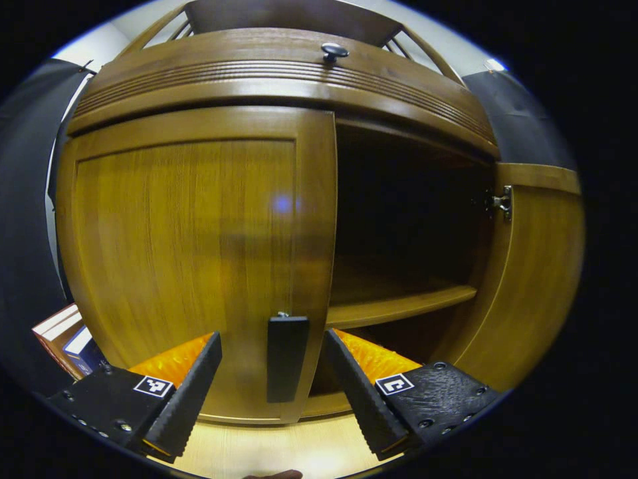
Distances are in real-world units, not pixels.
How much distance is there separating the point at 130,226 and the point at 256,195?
0.105 metres

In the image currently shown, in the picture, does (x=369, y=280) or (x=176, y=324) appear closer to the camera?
(x=176, y=324)

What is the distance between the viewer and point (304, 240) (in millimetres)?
162

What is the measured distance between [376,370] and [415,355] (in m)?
0.417

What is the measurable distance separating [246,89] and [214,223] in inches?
4.75

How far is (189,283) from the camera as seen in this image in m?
0.142

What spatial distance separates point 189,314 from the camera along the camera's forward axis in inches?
5.84

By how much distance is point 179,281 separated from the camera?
139 millimetres

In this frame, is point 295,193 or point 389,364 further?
point 295,193

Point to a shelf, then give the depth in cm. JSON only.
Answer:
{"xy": [399, 306], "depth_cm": 22.2}

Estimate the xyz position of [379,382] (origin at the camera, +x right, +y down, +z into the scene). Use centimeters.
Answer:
(3.0, 6.8, 6.9)

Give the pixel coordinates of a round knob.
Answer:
(334, 50)

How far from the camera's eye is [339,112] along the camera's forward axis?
0.148m

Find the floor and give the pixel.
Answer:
(280,452)

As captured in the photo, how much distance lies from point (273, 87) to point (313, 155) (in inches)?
2.81

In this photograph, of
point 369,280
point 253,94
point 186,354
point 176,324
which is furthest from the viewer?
point 369,280

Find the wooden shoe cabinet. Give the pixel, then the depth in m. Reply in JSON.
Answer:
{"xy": [280, 86], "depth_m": 0.122}

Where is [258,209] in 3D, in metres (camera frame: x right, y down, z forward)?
(-0.042, -0.025, 0.146)

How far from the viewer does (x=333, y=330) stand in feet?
0.473

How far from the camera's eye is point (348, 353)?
10.7 cm

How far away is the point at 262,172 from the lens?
14.0cm
